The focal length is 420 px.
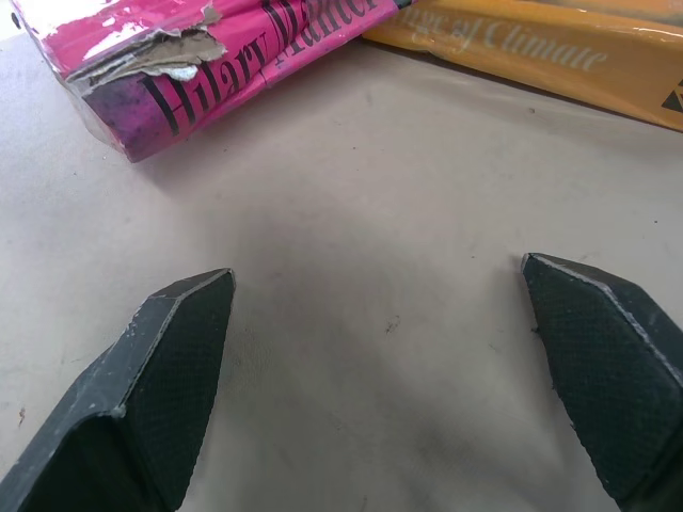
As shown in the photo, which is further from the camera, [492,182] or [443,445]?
[492,182]

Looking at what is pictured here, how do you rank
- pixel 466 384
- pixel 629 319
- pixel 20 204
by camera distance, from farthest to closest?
pixel 20 204 → pixel 466 384 → pixel 629 319

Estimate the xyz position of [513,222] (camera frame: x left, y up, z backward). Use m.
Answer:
(-0.047, 0.010, -0.114)

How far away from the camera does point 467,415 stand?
0.09 meters

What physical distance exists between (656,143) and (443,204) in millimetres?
69

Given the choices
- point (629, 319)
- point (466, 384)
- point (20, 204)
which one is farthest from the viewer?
point (20, 204)

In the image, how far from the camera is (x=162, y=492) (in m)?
0.06

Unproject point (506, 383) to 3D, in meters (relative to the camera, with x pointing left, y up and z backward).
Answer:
(-0.036, -0.028, -0.092)

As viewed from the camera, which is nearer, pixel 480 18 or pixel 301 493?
pixel 301 493

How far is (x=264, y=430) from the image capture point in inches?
3.57

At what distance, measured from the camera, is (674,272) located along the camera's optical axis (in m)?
0.10

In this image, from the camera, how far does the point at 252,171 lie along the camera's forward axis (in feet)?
0.43

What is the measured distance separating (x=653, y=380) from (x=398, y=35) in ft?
0.41

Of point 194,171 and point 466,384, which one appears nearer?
point 466,384

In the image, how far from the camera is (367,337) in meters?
0.10

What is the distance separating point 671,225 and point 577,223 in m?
0.02

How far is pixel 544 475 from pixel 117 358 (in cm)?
8.1

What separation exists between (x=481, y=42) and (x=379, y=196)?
6.0 cm

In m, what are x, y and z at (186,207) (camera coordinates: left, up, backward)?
(0.046, 0.015, -0.125)

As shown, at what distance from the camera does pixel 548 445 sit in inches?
3.34

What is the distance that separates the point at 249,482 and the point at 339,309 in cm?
4.3

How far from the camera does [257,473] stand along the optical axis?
0.09 m

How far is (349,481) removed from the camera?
3.33 inches
